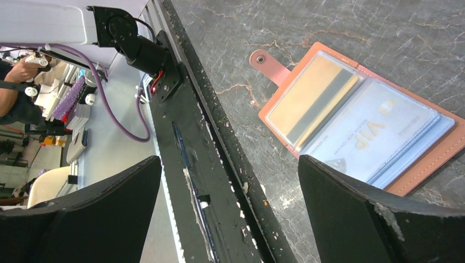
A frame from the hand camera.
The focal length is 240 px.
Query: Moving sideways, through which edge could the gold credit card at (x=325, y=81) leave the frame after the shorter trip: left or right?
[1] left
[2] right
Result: [2]
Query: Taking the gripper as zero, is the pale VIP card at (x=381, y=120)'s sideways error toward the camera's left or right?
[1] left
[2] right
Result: [2]
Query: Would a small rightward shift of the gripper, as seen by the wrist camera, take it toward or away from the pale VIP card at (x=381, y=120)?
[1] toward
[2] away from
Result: [1]
